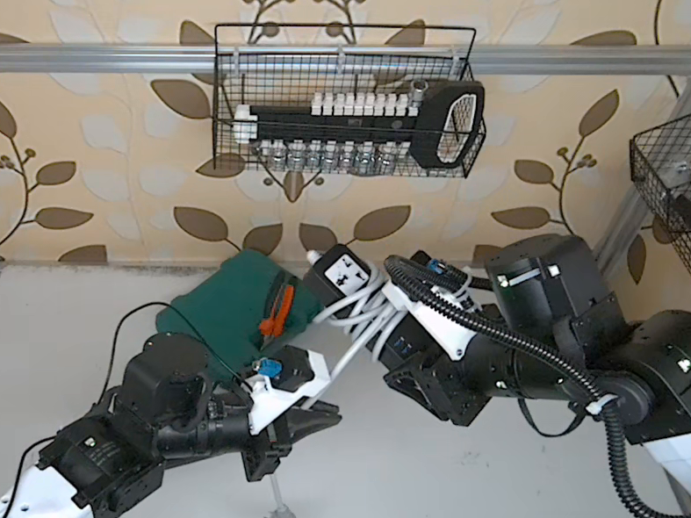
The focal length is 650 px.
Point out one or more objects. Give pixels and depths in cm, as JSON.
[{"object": "orange black pliers", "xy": [271, 329], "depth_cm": 106.9}, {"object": "black socket bit set", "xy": [436, 125], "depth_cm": 85.5}]
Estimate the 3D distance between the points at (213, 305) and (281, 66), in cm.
39.4
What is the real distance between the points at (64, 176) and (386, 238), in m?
0.59
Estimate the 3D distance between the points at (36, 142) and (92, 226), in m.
0.19
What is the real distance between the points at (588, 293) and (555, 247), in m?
0.04
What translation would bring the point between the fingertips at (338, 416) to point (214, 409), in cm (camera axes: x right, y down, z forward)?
-12.2, -1.5, -6.6
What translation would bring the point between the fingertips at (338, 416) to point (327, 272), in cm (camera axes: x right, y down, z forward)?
-1.6, -14.3, -3.4
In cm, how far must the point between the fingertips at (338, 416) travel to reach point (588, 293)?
27.8
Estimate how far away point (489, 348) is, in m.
0.53
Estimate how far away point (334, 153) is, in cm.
89.3
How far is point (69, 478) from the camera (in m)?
0.51
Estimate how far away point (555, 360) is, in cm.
41.9
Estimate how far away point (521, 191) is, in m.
1.13
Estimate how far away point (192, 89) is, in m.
0.99
